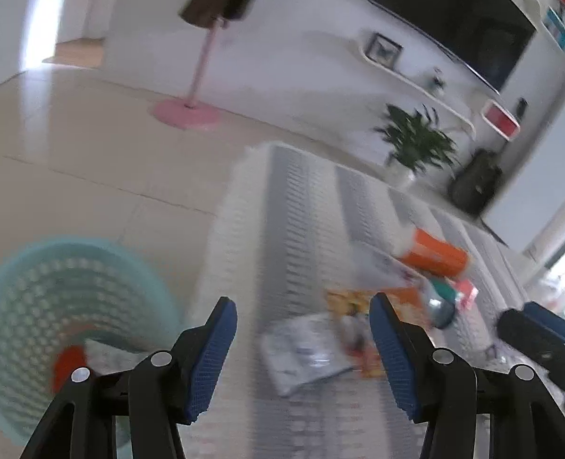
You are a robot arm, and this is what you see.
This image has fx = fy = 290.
What is the distance between the surface at <300, 81> and the surface at <74, 313>, measured point to point?
Around 153.4 cm.
Quick check: how far is the white wrapper seen at <305, 354> from the surface at <328, 99>?
Around 161.2 cm.
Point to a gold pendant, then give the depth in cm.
This photo doesn't show any gold pendant.
Point to the TV.
<451, 6>
